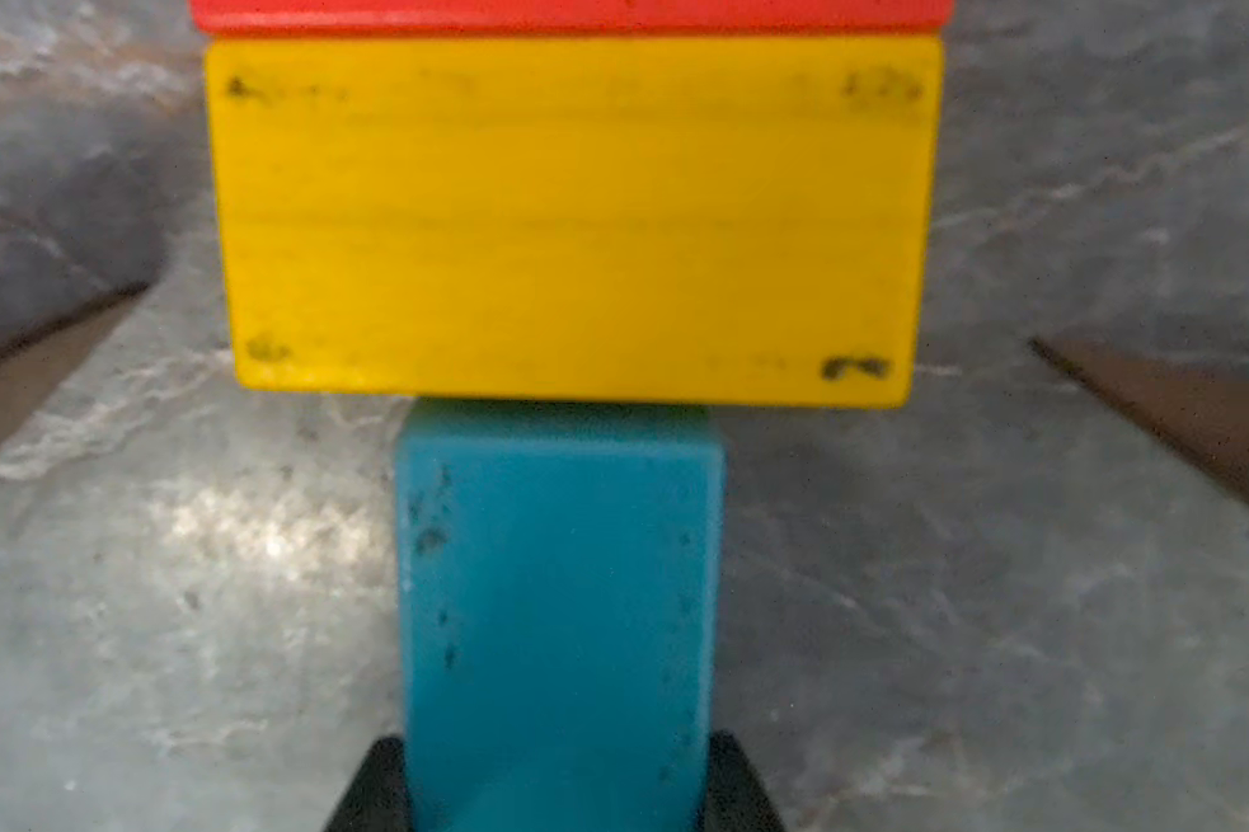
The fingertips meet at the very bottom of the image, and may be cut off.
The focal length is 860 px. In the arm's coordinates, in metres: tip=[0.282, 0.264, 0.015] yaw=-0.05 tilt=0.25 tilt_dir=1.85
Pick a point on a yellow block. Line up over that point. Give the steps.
Yellow block: at (571, 215)
Where the gripper would land: (539, 803)
Offset right in the picture ~ 0.003 m
Offset up in the picture ~ 0.062 m
Picture right, in the arm's axes = (cos(yaw), sin(yaw)) = (cos(-0.05), sin(-0.05)) = (0.999, -0.050)
Picture up, in the arm's axes = (-sin(yaw), cos(yaw)) = (0.050, 0.999)
Move = offset right * picture right + offset up * picture up = 0.003 * (0.999, -0.050) + 0.062 * (0.050, 0.999) = (0.006, 0.062) m
Target = tip + move = (0.282, 0.264) + (0.006, 0.062) = (0.288, 0.326) m
Distance to move = sqrt(0.006**2 + 0.062**2) = 0.062 m
Already lined up (within 0.02 m)? 0.062 >= 0.02, so no
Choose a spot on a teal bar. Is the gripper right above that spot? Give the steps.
Teal bar: at (554, 573)
Where the gripper would land: (539, 803)
Offset right in the picture ~ 0.001 m
Offset up in the picture ~ 0.033 m
Picture right, in the arm's axes = (cos(yaw), sin(yaw)) = (cos(-0.05), sin(-0.05)) = (0.999, -0.050)
Picture up, in the arm's axes = (-sin(yaw), cos(yaw)) = (0.050, 0.999)
Move = offset right * picture right + offset up * picture up = 0.001 * (0.999, -0.050) + 0.033 * (0.050, 0.999) = (0.003, 0.033) m
Target = tip + move = (0.282, 0.264) + (0.003, 0.033) = (0.285, 0.297) m
Distance to move = sqrt(0.003**2 + 0.033**2) = 0.033 m
Lined up (within 0.02 m)? 0.033 >= 0.02, so no
